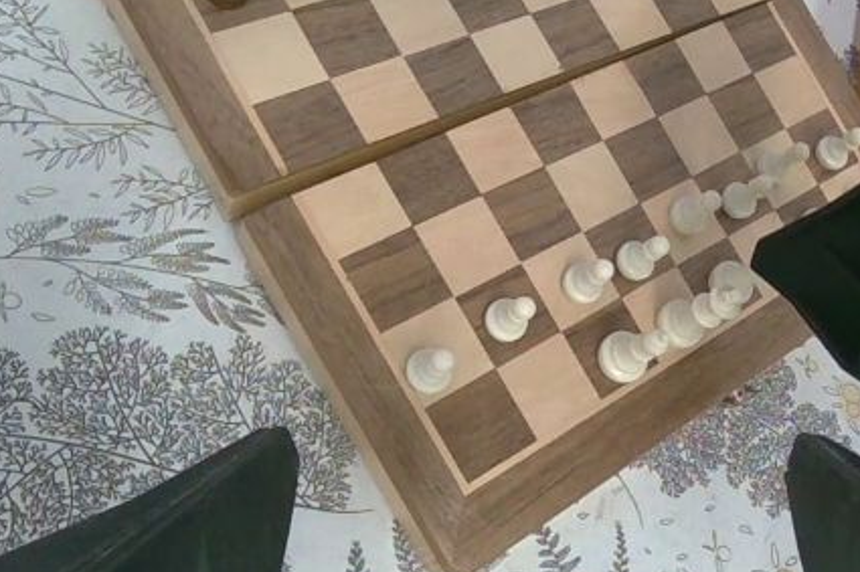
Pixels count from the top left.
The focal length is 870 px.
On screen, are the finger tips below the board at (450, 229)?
Yes.
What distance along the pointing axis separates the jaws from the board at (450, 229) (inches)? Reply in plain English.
The gripper's remaining advance to be level with the board at (450, 229) is 6.2 inches.
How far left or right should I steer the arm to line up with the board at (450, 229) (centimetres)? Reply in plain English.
The arm's lateral step to align the jaws with the board at (450, 229) is 3.8 centimetres to the left.
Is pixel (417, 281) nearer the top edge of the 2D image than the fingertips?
Yes.
